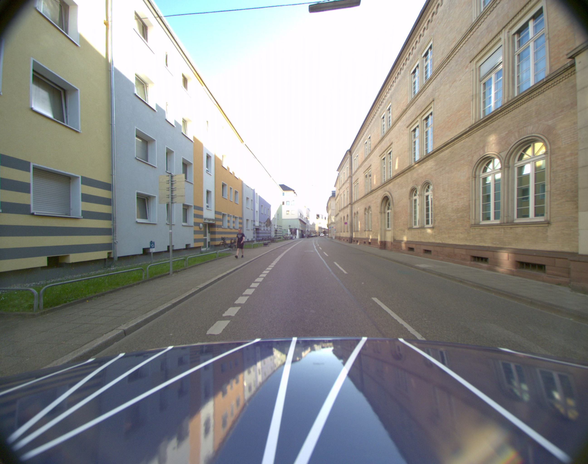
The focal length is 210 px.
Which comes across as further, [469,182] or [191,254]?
[191,254]

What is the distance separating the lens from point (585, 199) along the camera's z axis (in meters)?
4.91

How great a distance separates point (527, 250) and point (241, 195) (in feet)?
73.1

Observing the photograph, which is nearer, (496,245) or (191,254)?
(496,245)

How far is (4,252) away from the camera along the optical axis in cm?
495

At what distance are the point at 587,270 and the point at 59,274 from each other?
1400 cm

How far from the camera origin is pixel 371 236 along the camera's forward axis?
22430mm

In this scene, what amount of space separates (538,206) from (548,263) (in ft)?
6.22

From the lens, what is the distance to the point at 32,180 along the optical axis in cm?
569

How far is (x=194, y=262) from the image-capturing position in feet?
32.8

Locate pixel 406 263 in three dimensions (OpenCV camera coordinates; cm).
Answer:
(598, 156, 1114)

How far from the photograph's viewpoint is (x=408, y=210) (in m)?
14.1

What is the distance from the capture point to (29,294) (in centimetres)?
502

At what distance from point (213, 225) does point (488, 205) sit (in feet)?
55.3

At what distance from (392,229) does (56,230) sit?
1825cm

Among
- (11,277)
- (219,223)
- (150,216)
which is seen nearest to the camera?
(11,277)

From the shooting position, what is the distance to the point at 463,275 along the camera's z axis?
25.4ft

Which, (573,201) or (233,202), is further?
(233,202)

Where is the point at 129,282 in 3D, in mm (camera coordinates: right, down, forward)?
(-4923, 1425, 6139)

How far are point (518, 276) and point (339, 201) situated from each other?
40220 millimetres

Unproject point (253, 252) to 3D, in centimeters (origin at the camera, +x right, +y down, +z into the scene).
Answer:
(-340, 147, 1703)

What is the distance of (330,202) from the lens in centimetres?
6958

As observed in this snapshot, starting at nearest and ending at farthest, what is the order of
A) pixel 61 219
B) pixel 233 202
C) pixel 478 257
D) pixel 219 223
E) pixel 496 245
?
pixel 61 219, pixel 496 245, pixel 478 257, pixel 219 223, pixel 233 202
